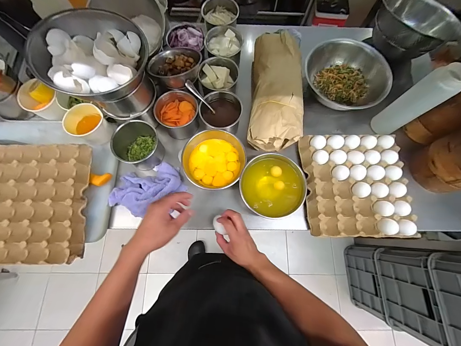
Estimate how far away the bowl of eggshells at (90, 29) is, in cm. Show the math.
Endpoints: (24, 54), (148, 54)
True size: about 26.3 cm
Size in pixels = 148 - 24 = 124 px
Focal length: about 200 px
Depth = focal length * true size / size in pixels = 200 * 26.3 / 124 = 42.4 cm
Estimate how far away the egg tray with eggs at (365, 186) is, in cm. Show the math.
Endpoints: (305, 200), (412, 200)
True size: about 29.8 cm
Size in pixels = 412 - 305 = 107 px
Depth = focal length * true size / size in pixels = 200 * 29.8 / 107 = 55.7 cm
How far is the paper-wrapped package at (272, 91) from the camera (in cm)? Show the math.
Endpoints: (279, 32), (273, 152)
True size: about 36.7 cm
Size in pixels = sqrt((279 - 273)^2 + (152 - 32)^2) = 120 px
Depth = focal length * true size / size in pixels = 200 * 36.7 / 120 = 61.2 cm
